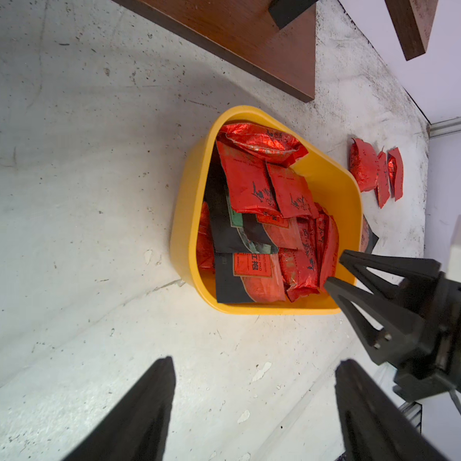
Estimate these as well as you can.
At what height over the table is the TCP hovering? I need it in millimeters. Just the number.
163

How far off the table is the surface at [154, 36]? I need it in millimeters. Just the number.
0

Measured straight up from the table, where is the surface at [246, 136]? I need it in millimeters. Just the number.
59

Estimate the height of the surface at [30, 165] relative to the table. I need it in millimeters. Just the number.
0

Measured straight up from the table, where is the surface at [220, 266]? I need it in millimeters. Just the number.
57

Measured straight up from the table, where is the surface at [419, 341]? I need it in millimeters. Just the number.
172

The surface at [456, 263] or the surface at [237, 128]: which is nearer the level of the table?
surface at [237, 128]

